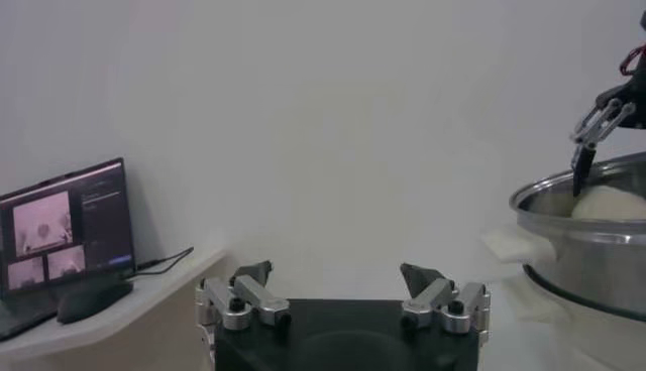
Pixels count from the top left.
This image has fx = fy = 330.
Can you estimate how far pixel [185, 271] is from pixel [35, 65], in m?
0.652 m
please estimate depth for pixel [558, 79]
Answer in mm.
596 mm
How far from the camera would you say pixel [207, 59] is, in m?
0.712 m
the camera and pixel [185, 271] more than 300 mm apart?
Yep
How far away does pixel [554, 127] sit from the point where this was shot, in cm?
60.5 cm
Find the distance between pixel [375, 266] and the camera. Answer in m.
0.689 m
